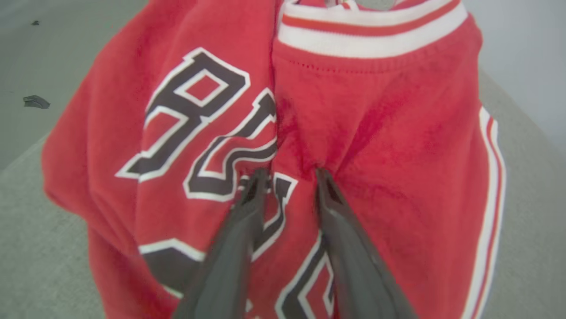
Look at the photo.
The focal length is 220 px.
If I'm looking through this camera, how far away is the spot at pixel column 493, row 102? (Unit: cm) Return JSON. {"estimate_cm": 19}
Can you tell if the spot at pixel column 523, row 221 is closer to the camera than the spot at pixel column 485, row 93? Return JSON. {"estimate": true}
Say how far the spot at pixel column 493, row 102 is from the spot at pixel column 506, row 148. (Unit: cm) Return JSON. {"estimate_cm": 5}
